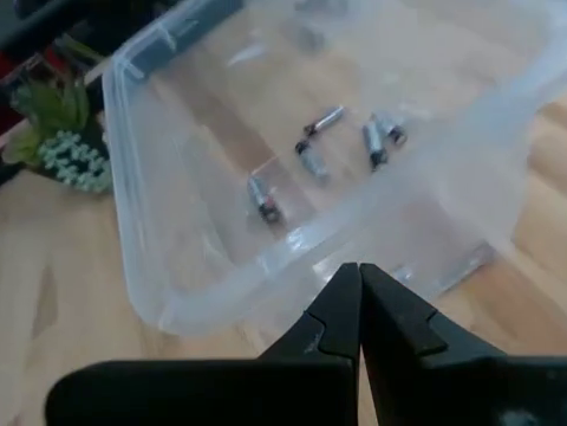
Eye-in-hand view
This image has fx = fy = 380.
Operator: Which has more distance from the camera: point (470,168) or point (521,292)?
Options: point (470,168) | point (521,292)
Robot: point (470,168)
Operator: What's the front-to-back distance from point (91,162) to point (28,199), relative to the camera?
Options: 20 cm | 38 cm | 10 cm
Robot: 10 cm
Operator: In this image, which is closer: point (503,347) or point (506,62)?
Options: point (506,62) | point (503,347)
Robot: point (503,347)
